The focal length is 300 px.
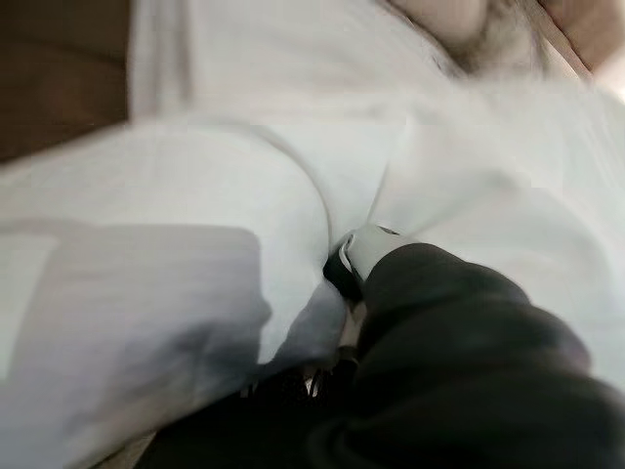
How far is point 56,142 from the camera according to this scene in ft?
1.11

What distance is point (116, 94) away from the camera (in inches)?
15.71
